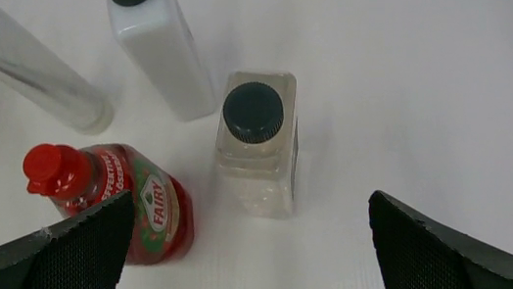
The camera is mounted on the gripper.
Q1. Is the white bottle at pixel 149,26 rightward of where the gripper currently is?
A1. No.

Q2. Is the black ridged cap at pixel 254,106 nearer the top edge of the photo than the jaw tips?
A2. Yes.

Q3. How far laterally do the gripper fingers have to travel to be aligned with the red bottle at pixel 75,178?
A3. Left 9.6 centimetres.

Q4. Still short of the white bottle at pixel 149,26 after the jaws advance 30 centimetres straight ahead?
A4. No.

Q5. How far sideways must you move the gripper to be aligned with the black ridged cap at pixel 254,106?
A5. Right 0.1 centimetres.

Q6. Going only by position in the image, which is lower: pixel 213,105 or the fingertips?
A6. The fingertips.

